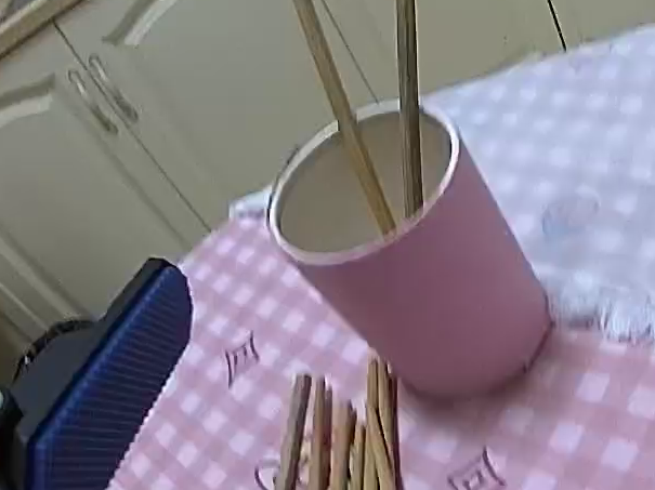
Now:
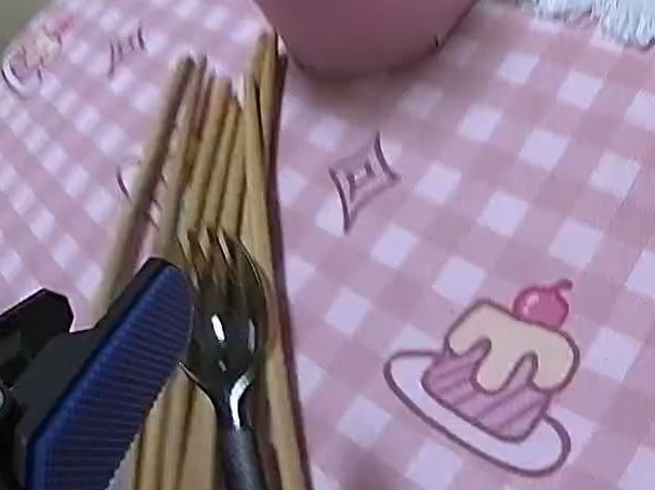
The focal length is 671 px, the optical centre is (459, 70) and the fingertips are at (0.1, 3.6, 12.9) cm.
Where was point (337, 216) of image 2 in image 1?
out of view
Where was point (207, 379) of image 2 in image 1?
out of view
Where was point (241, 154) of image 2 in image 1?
[372, 466]
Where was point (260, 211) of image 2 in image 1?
out of view
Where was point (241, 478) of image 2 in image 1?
out of view
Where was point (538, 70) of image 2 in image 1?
[610, 388]
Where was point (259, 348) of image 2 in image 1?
out of view
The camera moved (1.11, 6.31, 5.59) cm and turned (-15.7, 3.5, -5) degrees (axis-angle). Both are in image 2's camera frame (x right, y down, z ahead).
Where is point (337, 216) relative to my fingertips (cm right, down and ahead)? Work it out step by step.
Match in image 1: out of view, so can't triangulate
Depth by eye ≈ 20.9 cm
Right of the camera ≈ -3.9 cm
Down from the camera ≈ 4.7 cm
From the fingertips = (right, down, depth) - fingertips = (-3.9, 4.7, 20.9) - (0.1, 3.6, 12.9) = (-4.0, 1.1, 8.0) cm
Between the fingers? no
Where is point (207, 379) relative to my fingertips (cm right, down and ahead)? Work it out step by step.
Match in image 1: out of view, so can't triangulate
Depth by eye ≈ 16.6 cm
Right of the camera ≈ -7.2 cm
Down from the camera ≈ 8.8 cm
From the fingertips = (right, down, depth) - fingertips = (-7.2, 8.8, 16.6) - (0.1, 3.6, 12.9) = (-7.3, 5.2, 3.7) cm
Between the fingers? no
